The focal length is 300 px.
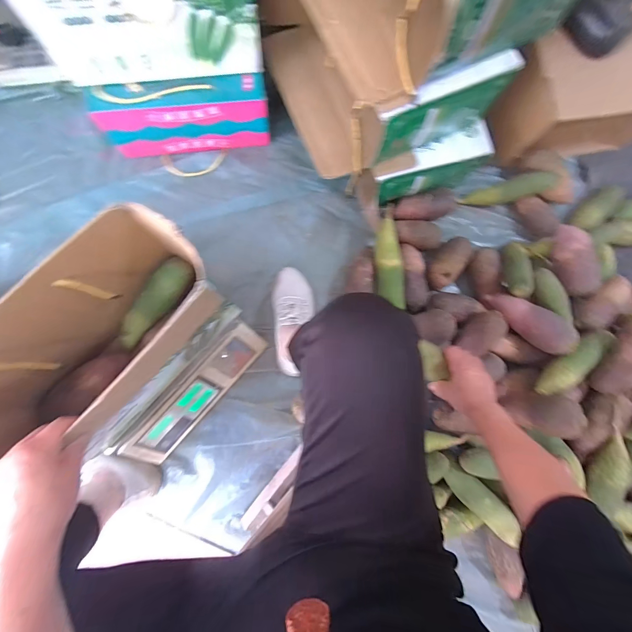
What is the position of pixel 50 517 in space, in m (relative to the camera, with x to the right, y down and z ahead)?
(-0.239, 0.181, 0.272)

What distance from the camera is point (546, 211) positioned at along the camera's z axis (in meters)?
0.774

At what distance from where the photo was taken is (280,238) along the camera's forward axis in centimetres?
71.7

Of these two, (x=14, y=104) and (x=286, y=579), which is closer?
(x=286, y=579)

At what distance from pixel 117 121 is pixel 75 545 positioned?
2.444 feet

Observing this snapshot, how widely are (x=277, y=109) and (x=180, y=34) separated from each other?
23.3 centimetres

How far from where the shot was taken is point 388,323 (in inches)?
11.54

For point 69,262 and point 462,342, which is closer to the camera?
point 69,262

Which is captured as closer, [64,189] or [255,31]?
[255,31]

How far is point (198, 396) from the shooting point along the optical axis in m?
0.636

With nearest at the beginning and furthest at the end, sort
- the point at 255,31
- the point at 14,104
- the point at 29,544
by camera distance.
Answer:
the point at 29,544
the point at 255,31
the point at 14,104

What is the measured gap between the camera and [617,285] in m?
0.678

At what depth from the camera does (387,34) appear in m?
0.488

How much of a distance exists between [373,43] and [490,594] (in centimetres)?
110.8

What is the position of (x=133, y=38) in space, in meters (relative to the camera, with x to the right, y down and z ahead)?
(-0.315, -0.478, 0.521)

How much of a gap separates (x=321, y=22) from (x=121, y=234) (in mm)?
470

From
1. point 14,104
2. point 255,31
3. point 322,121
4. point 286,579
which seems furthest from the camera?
point 14,104

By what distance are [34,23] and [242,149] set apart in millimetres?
372

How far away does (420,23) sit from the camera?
0.488 metres

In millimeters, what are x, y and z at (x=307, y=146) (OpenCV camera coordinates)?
(-17, -355, 632)

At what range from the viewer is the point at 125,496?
563 millimetres

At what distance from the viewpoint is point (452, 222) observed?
778 mm

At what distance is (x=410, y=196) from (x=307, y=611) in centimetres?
72.6
